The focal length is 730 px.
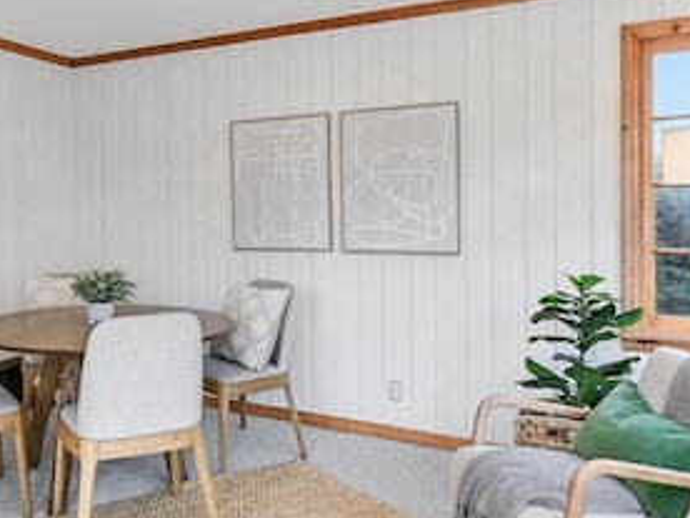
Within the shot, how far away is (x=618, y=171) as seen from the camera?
3.80 meters

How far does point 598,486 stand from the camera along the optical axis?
241cm

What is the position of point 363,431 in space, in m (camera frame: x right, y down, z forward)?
(0.07, 0.97, 4.28)

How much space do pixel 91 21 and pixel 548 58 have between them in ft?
8.05

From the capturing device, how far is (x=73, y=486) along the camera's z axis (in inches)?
127

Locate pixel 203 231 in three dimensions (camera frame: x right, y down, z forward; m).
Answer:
(-0.93, -0.18, 4.64)

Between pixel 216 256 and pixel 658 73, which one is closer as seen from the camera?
pixel 658 73

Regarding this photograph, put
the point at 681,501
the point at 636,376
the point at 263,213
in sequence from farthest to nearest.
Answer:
the point at 263,213 → the point at 636,376 → the point at 681,501

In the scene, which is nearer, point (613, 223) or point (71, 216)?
point (613, 223)

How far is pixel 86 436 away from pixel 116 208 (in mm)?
2643

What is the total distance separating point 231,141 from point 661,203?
92.0 inches

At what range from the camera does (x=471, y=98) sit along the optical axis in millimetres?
4023

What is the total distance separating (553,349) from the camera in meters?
3.89

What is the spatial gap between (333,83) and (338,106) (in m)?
0.14

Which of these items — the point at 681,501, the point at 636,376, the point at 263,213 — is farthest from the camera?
the point at 263,213

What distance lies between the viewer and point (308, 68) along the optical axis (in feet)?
14.2

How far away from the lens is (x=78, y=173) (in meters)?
4.93

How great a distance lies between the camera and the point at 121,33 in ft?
14.0

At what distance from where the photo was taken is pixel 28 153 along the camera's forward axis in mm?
4533

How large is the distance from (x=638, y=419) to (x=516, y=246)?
1542 mm

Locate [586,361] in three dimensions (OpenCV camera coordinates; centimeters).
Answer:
(107, 47, 372)

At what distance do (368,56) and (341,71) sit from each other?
178 mm

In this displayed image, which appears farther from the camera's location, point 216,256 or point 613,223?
point 216,256
